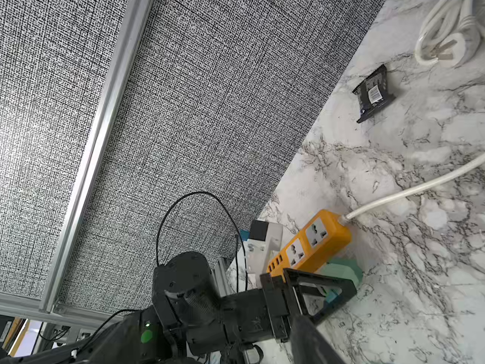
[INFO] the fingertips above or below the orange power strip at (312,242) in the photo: below
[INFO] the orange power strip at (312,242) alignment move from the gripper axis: right 147 mm; down 152 mm
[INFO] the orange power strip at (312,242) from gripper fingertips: 328 mm
